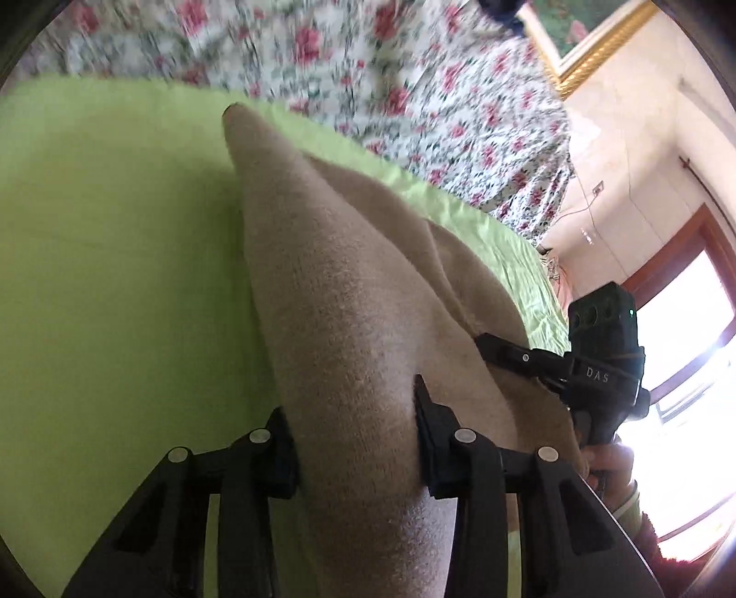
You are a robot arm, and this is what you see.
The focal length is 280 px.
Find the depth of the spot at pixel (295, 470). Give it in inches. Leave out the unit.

2.8

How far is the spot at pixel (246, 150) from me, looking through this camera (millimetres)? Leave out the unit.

126

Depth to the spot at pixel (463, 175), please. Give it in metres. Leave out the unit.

0.482

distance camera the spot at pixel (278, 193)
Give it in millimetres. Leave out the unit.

103

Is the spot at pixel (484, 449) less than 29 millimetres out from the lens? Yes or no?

no

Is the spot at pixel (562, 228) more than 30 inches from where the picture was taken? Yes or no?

yes

